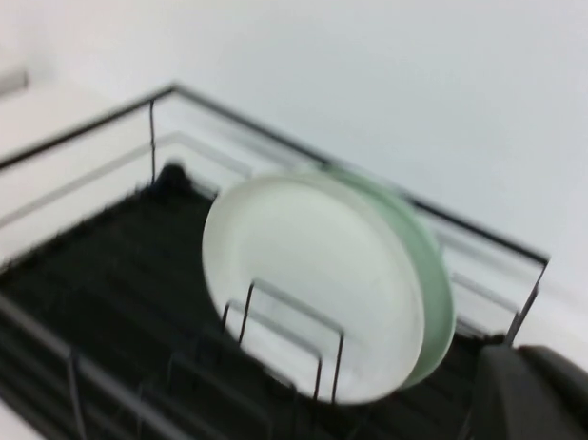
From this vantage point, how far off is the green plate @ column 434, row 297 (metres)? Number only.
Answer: 0.372
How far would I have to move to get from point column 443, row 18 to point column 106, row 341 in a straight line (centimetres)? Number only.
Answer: 35.6
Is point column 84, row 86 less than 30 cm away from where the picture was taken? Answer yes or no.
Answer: No
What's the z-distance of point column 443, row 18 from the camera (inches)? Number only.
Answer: 17.6
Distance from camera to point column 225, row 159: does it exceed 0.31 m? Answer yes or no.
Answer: Yes
